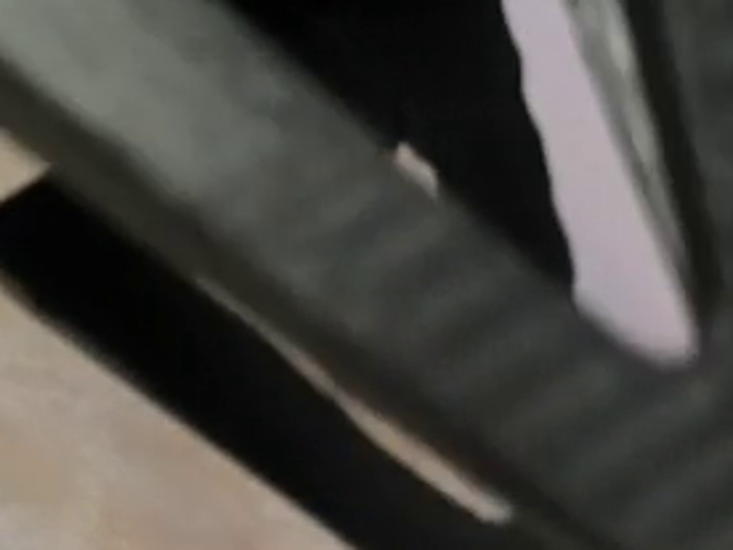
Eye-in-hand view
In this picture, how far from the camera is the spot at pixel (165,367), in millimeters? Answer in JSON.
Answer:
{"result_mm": 139}
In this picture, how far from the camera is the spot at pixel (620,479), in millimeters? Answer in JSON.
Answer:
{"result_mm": 67}
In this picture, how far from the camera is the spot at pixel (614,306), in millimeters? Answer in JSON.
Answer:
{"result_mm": 812}
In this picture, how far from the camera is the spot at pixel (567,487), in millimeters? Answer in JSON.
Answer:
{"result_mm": 66}
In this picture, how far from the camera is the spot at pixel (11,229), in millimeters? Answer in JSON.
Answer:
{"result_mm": 144}
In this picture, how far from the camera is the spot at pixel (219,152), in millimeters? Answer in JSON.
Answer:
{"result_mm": 64}
